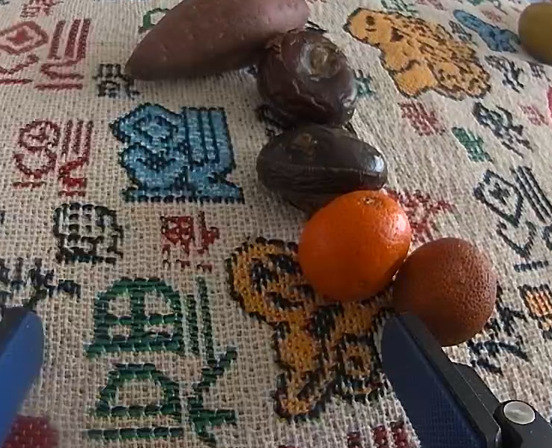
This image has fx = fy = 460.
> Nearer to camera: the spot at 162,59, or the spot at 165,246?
spot at 165,246
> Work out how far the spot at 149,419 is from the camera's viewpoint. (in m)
0.107
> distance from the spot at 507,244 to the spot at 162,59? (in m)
0.157
